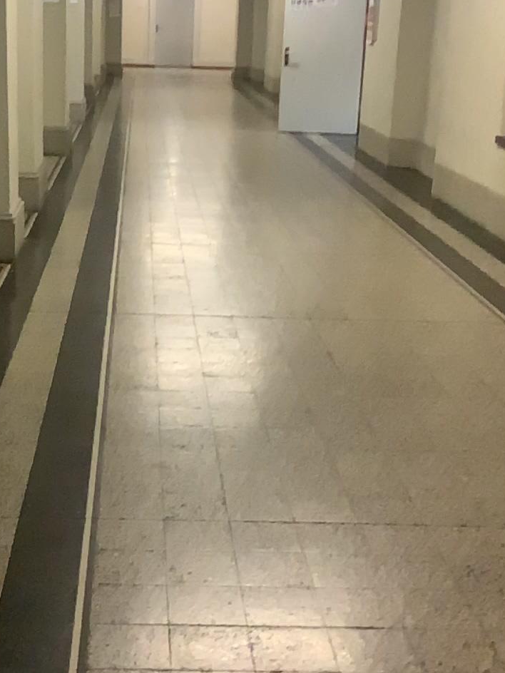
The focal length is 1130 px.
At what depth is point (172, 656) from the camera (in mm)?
2725

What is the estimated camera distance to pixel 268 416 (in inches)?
169

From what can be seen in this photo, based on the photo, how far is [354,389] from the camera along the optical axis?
181 inches

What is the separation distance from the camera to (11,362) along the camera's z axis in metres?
4.67

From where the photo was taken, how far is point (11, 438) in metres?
3.95

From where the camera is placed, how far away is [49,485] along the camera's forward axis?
11.8 ft

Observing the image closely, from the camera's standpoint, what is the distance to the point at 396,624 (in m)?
2.94

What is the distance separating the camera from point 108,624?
284 cm
